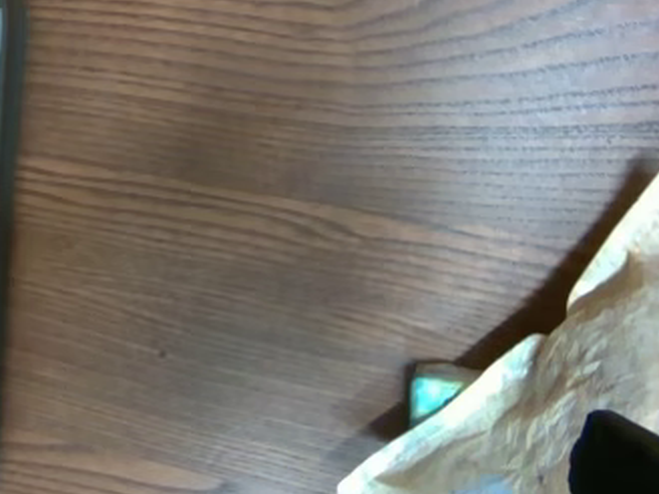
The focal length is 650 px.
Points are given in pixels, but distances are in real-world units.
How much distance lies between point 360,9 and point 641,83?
0.14 meters

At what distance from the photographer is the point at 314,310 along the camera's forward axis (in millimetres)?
344

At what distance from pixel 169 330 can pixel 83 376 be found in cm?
6.0

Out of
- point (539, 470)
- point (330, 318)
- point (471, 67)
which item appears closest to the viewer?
point (539, 470)

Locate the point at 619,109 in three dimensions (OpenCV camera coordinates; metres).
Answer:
(0.134, -0.065, 0.316)

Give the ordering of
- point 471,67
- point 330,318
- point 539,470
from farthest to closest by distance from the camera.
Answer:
point 330,318
point 471,67
point 539,470

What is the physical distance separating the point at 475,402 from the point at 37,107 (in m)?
0.27

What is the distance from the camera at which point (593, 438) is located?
0.10 meters

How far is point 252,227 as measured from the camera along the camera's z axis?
33.8 centimetres

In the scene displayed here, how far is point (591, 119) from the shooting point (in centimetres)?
31.8

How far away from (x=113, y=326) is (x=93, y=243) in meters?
0.05

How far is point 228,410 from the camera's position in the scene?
358 mm

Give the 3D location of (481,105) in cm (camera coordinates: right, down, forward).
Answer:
(7.2, -6.8, 32.0)

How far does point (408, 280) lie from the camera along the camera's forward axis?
0.34m

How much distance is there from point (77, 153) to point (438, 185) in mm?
190

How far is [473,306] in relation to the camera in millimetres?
338

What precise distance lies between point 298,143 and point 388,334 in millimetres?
108

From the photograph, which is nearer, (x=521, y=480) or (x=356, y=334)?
(x=521, y=480)

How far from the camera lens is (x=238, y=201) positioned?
0.34m

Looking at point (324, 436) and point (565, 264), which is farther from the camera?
point (324, 436)

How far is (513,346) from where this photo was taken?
1.113 ft

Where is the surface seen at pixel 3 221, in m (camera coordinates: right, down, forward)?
(-0.177, -0.013, 0.336)
